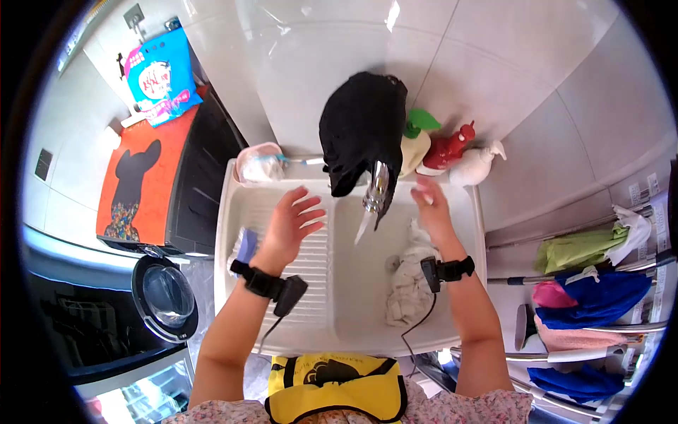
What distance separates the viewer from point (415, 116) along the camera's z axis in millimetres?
349

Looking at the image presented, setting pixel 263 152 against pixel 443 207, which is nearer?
pixel 443 207

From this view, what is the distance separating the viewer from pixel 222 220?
1.760 feet

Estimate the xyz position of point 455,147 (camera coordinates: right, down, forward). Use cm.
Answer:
(22.7, -14.1, 44.8)

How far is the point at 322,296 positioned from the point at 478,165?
1.760 ft

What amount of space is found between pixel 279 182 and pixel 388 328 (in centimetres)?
56.4

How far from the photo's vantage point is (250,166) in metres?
0.526

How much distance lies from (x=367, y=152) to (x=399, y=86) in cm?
10.7

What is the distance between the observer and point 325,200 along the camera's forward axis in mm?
638

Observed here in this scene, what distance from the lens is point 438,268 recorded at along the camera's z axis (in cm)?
38.2

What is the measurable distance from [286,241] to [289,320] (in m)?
0.318

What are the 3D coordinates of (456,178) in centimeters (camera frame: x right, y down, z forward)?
(29.1, -8.9, 57.8)

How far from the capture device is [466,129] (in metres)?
0.385

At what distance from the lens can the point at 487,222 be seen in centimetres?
58.6

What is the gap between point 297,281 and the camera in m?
0.304

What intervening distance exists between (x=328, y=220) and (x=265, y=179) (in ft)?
0.715

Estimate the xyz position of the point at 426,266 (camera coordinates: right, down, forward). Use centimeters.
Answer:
(13.4, 10.8, 38.7)

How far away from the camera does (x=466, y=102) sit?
37.1 cm

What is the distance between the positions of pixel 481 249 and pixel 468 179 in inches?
8.61
